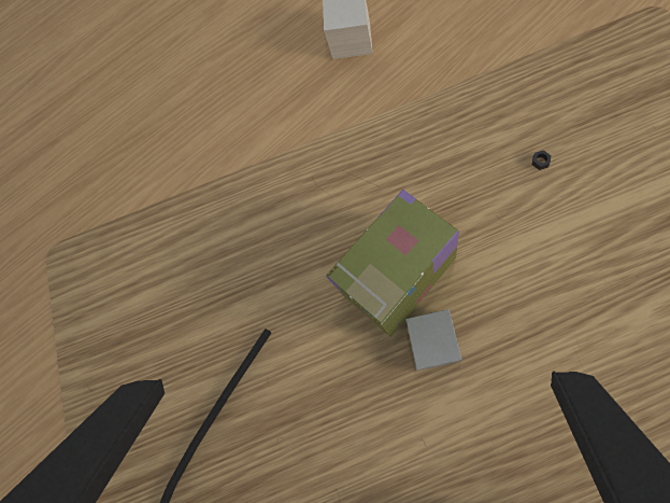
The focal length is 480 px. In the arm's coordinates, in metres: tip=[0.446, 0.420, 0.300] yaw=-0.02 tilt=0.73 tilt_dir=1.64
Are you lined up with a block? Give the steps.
Block: at (433, 339)
Spot straight below the gripper: (411, 394)
Offset right in the picture ~ 0.016 m
Offset up in the picture ~ 0.034 m
Picture right, in the arm's axes = (cos(yaw), sin(yaw)) = (cos(-0.02), sin(-0.02)) = (1.000, -0.020)
Picture up, in the arm's axes = (-sin(yaw), cos(yaw)) = (0.020, 1.000)
Move = offset right * picture right + offset up * picture up = 0.016 * (1.000, -0.020) + 0.034 * (0.020, 1.000) = (0.017, 0.034) m
Target = tip + move = (0.446, 0.420) + (0.017, 0.034) = (0.463, 0.454) m
Distance to move = sqrt(0.017**2 + 0.034**2) = 0.038 m
Lined up (within 0.02 m)? 0.038 >= 0.02, so no
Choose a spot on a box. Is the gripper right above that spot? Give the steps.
Box: at (396, 262)
Spot straight below the gripper: (411, 394)
Offset right in the picture ~ -0.005 m
Offset up in the picture ~ 0.076 m
Picture right, in the arm's axes = (cos(yaw), sin(yaw)) = (cos(-0.02), sin(-0.02)) = (1.000, -0.020)
Picture up, in the arm's axes = (-sin(yaw), cos(yaw)) = (0.020, 1.000)
Move = offset right * picture right + offset up * picture up = -0.005 * (1.000, -0.020) + 0.076 * (0.020, 1.000) = (-0.003, 0.076) m
Target = tip + move = (0.446, 0.420) + (-0.003, 0.076) = (0.443, 0.496) m
Distance to move = sqrt((-0.003)**2 + 0.076**2) = 0.076 m
Lined up (within 0.02 m)? 0.076 >= 0.02, so no
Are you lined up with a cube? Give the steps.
Cube: at (347, 25)
Spot straight below the gripper: (411, 394)
Offset right in the picture ~ -0.043 m
Offset up in the picture ~ 0.292 m
Picture right, in the arm's axes = (cos(yaw), sin(yaw)) = (cos(-0.02), sin(-0.02)) = (1.000, -0.020)
Picture up, in the arm's axes = (-sin(yaw), cos(yaw)) = (0.020, 1.000)
Move = offset right * picture right + offset up * picture up = -0.043 * (1.000, -0.020) + 0.292 * (0.020, 1.000) = (-0.037, 0.293) m
Target = tip + move = (0.446, 0.420) + (-0.037, 0.293) = (0.409, 0.713) m
Distance to move = sqrt((-0.037)**2 + 0.293**2) = 0.295 m
Lined up (within 0.02 m)? 0.295 >= 0.02, so no
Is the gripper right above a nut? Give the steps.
Nut: at (542, 155)
Spot straight below the gripper: (411, 394)
Offset right in the picture ~ 0.110 m
Offset up in the picture ~ 0.175 m
Picture right, in the arm's axes = (cos(yaw), sin(yaw)) = (cos(-0.02), sin(-0.02)) = (1.000, -0.020)
Picture up, in the arm's axes = (-sin(yaw), cos(yaw)) = (0.020, 1.000)
Move = offset right * picture right + offset up * picture up = 0.110 * (1.000, -0.020) + 0.175 * (0.020, 1.000) = (0.114, 0.173) m
Target = tip + move = (0.446, 0.420) + (0.114, 0.173) = (0.560, 0.593) m
Distance to move = sqrt(0.114**2 + 0.173**2) = 0.207 m
Lined up (within 0.02 m)? 0.207 >= 0.02, so no
